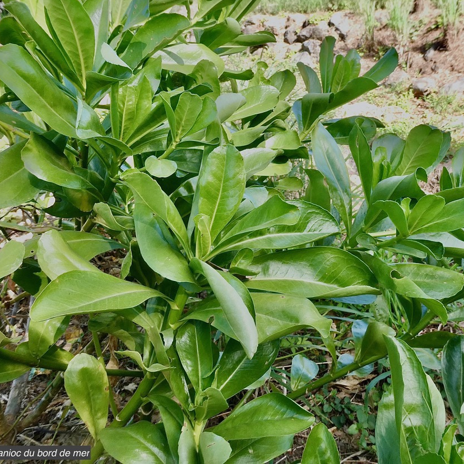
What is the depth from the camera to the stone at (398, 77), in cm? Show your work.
Edges: (384, 82), (409, 76)
Actual size across the view ≈ 33.1 cm
Size in the image = √((409 − 384)² + (82 − 76)²) = 26 px
Focal length ≈ 380 px
Distance from the camera = focal length × actual size / size in the image = 380 × 33.1 / 26 = 483.8 cm
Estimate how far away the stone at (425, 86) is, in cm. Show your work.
Edges: (412, 89), (436, 81)
Actual size across the view ≈ 29.0 cm
Size in the image = √((436 − 412)² + (89 − 81)²) = 25 px
Distance from the camera = focal length × actual size / size in the image = 380 × 29.0 / 25 = 440.8 cm
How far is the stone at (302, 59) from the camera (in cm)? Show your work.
Edges: (292, 60), (315, 64)
Actual size across the view ≈ 33.7 cm
Size in the image = √((315 − 292)² + (64 − 60)²) = 23 px
Distance from the camera = focal length × actual size / size in the image = 380 × 33.7 / 23 = 556.8 cm
